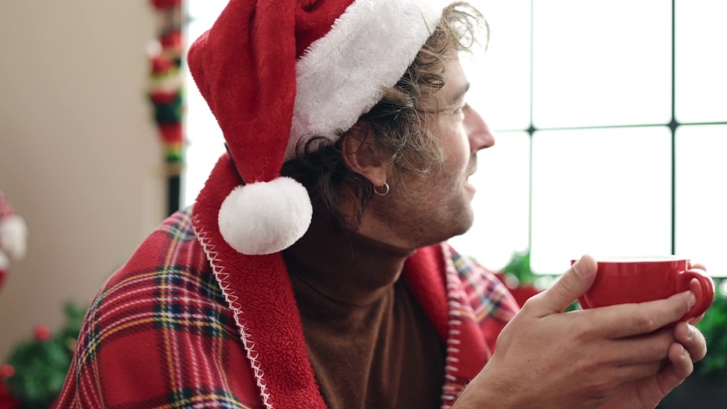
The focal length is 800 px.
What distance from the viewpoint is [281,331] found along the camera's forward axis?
1.01m

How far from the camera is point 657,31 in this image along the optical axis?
83.5 inches

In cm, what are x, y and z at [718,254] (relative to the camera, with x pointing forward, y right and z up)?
(208, 94, -13)

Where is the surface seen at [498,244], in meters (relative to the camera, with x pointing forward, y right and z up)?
(2.35, 0.40, -0.12)

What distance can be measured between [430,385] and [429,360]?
0.04 meters

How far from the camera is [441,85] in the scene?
112 cm

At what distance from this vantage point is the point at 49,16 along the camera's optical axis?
2.70 meters

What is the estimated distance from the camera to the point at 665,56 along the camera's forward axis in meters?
2.11

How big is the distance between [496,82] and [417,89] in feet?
4.20

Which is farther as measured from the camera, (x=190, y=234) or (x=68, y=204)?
(x=68, y=204)

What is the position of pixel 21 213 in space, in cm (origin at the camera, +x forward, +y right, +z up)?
(274, -114, -3)

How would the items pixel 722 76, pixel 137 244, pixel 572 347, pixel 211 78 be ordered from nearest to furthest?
pixel 572 347 → pixel 211 78 → pixel 722 76 → pixel 137 244

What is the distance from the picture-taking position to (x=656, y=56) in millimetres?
2124

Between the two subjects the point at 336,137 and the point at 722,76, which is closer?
the point at 336,137

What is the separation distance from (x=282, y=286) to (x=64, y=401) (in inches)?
12.7

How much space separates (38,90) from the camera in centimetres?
270

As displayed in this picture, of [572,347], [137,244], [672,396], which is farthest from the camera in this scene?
[137,244]

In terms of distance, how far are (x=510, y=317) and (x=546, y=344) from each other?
490mm

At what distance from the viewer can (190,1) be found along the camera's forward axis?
271cm

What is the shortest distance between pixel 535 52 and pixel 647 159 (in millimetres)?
436

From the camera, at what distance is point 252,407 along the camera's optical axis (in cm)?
98

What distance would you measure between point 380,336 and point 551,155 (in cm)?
121

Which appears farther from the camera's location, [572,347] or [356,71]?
[356,71]
